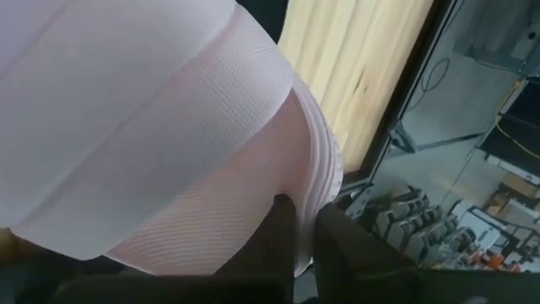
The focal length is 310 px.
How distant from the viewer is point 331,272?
0.075m

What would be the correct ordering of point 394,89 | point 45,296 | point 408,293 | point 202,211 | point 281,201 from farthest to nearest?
point 394,89
point 45,296
point 202,211
point 281,201
point 408,293

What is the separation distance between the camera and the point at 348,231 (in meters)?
0.077

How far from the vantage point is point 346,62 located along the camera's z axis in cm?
30.8

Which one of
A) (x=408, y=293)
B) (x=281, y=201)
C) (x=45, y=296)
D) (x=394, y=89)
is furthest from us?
(x=394, y=89)

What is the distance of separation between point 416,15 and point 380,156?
18.3 cm

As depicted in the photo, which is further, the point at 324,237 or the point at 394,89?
the point at 394,89

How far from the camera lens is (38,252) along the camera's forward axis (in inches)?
8.01

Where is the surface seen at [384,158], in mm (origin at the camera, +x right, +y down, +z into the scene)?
(163, 10, 437)

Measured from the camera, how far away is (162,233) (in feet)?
0.447

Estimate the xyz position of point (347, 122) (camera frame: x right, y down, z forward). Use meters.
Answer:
(0.093, -0.035, 0.369)

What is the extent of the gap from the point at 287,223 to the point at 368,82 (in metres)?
0.306

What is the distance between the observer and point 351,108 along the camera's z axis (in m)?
0.357

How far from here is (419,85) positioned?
0.386 m

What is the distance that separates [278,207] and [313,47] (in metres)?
0.210

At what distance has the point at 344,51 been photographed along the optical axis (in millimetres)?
298

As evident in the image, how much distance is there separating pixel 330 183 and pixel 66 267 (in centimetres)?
19.5

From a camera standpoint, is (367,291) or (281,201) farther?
(281,201)

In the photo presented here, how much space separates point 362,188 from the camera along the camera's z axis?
0.446 meters

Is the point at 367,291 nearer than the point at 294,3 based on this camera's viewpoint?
Yes

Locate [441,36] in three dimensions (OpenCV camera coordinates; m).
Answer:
(0.204, -0.138, 0.362)

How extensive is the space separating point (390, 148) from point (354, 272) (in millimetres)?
403
